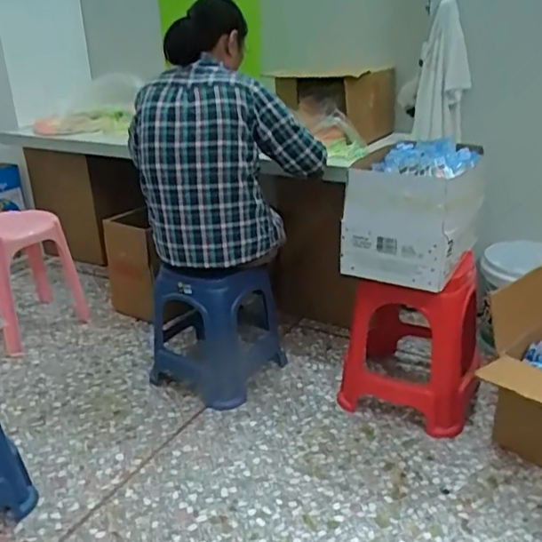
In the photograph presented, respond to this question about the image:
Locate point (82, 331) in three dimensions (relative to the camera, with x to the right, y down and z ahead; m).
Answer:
(-0.736, 0.237, 2.242)

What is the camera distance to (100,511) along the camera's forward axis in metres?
1.402

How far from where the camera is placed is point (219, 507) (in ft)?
4.647

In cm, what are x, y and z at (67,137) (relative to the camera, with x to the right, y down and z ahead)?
(-86.1, -56.5, 242.8)

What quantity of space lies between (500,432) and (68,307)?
1.681 metres

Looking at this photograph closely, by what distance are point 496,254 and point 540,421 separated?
28.59 inches

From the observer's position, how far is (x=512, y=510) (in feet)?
4.524

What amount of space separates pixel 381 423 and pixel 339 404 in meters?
0.140

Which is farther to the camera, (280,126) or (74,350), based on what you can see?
(74,350)

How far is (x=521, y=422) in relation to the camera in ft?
4.983

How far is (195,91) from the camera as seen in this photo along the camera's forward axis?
4.963ft

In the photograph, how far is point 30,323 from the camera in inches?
92.81

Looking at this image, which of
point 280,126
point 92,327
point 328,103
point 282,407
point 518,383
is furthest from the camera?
point 92,327

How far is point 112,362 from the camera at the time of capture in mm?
2043

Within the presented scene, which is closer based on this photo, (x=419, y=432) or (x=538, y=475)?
(x=538, y=475)

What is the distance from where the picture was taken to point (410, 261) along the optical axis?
1423 millimetres

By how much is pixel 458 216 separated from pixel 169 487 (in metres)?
1.003

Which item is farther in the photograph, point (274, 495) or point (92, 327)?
point (92, 327)

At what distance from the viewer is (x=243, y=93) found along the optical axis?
5.028 ft

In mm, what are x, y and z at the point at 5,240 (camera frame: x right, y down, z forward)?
(-980, -113, 2125)

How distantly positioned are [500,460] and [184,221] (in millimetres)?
1080

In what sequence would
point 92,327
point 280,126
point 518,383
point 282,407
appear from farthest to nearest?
point 92,327 > point 282,407 > point 280,126 > point 518,383

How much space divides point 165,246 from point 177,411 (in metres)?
0.509
